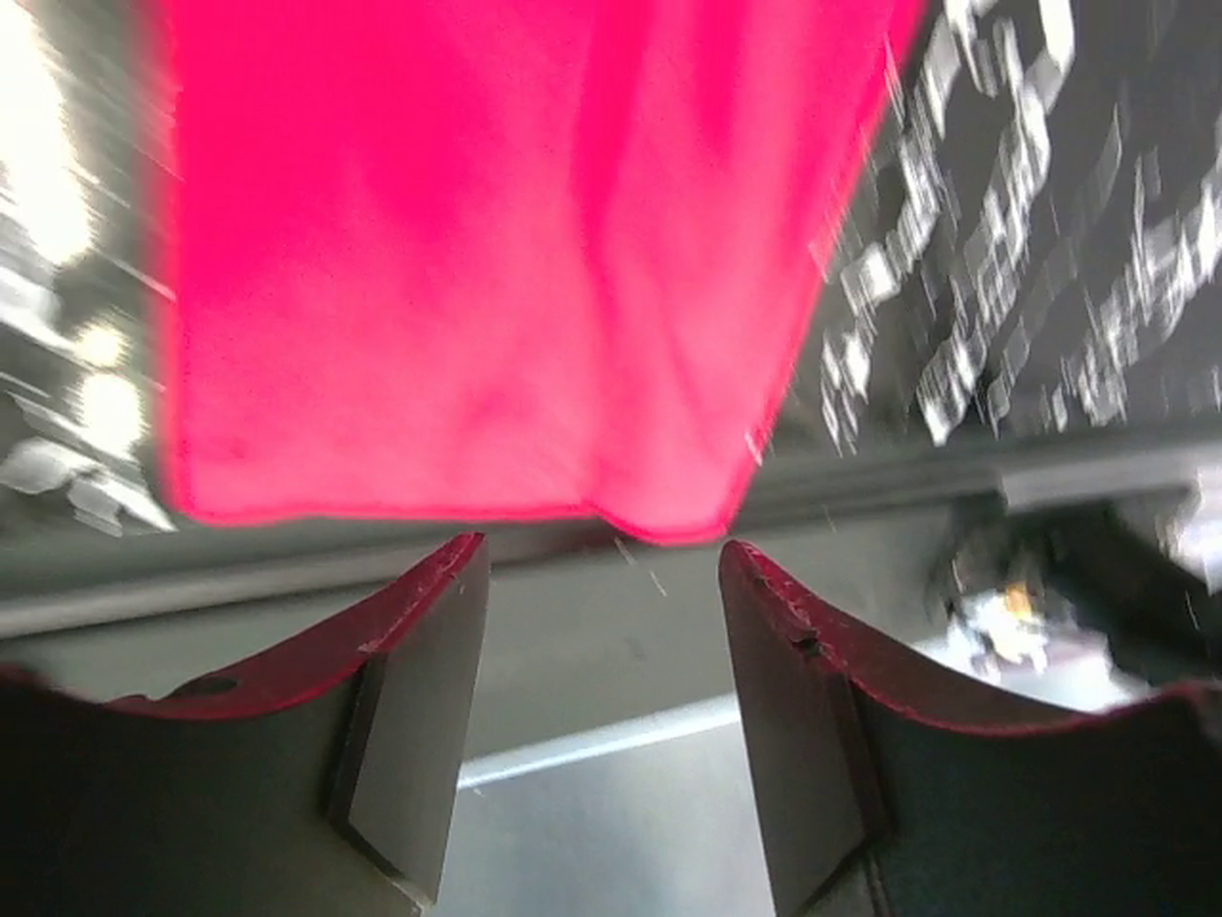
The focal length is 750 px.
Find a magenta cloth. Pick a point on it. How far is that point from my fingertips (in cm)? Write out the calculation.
Where the fingertips would meet: pixel (604, 562), depth ~ 14.9 cm
Magenta cloth: pixel (503, 249), depth ~ 23.3 cm
Ahead = object depth - fingertip depth = 23.3 - 14.9 = 8.4 cm
Right of the fingertips ~ -3.3 cm
Down from the fingertips ~ -8.7 cm
Straight-line distance = sqrt(ahead**2 + right**2 + down**2) = sqrt(8.4**2 + (-3.3)**2 + (-8.7)**2) = 12.5 cm
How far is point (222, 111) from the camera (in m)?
0.190
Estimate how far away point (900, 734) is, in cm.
6.1
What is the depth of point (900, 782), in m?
0.060
